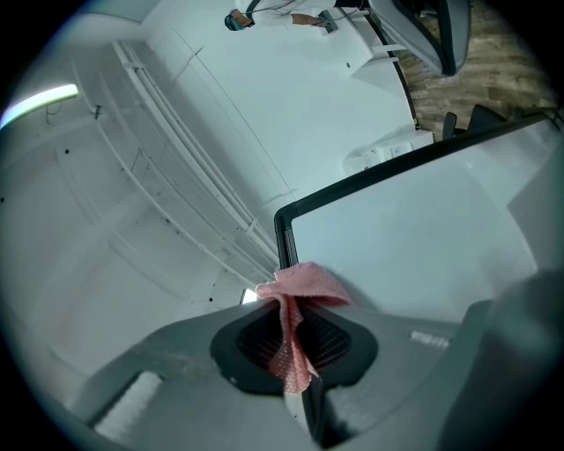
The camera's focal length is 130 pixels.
**Question:** How much is the distance from the spot at (168, 221) to the spot at (264, 114)? (Unit: meters) Roughly is fine. Format: JSON
**Answer:** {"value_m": 1.9}

**Question:** The spot at (400, 248) nearer to the lens than the spot at (260, 159)? Format: JSON
**Answer:** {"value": true}

**Question:** As seen in the photo, which lies farther from the camera: the spot at (168, 221) or the spot at (240, 269)? Format: JSON
**Answer:** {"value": "spot at (240, 269)"}

